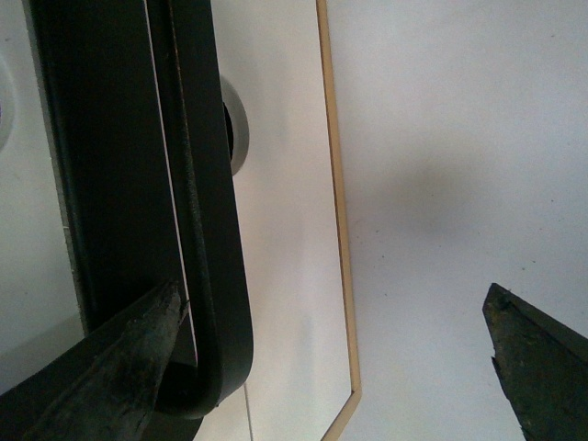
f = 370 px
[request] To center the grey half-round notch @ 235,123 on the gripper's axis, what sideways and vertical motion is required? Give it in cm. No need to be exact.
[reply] 3cm left; 3cm up
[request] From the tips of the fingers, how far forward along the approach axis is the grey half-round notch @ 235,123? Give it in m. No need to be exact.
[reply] approx. 0.06m
